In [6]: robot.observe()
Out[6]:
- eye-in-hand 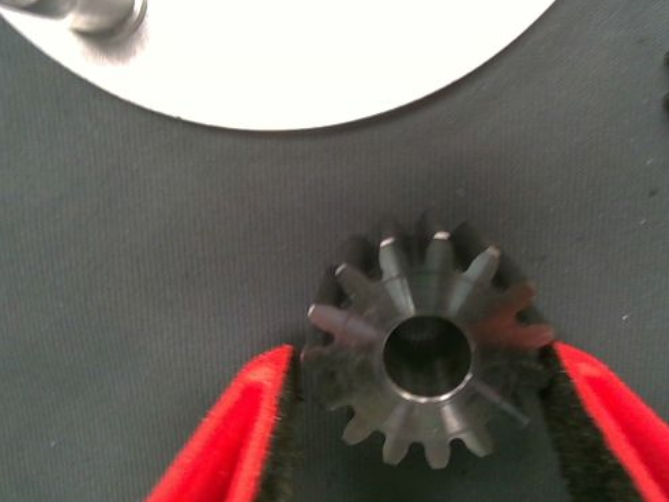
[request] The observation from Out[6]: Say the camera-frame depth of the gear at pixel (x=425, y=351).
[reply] 94 millimetres.
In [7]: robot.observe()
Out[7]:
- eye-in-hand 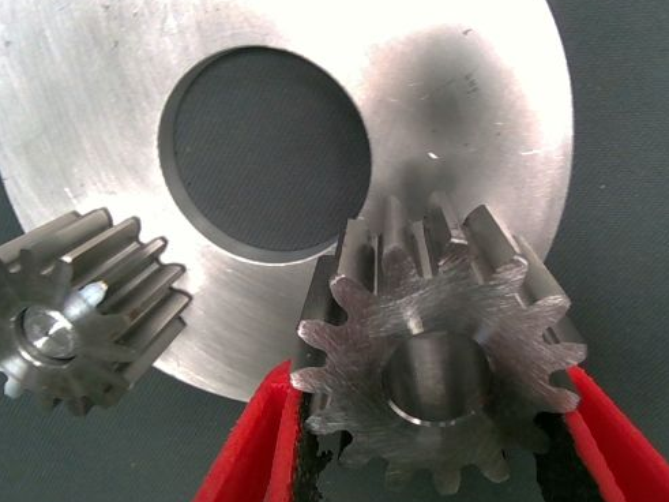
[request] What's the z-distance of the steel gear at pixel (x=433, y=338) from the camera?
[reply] 74 millimetres.
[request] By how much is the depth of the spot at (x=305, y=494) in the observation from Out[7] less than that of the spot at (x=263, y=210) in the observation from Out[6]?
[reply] 46 millimetres.
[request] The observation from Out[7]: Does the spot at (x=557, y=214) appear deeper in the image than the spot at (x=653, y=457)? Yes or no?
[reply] Yes.
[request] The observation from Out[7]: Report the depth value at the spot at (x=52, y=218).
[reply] 137 millimetres.
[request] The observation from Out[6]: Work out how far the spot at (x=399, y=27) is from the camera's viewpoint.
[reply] 99 millimetres.
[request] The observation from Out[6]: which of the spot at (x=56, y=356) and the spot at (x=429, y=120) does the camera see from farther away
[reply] The spot at (x=56, y=356).
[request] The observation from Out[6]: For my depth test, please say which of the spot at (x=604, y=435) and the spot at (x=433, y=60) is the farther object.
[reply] The spot at (x=433, y=60).
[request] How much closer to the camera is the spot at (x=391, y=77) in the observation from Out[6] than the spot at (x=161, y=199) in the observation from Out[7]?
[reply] 30 millimetres.
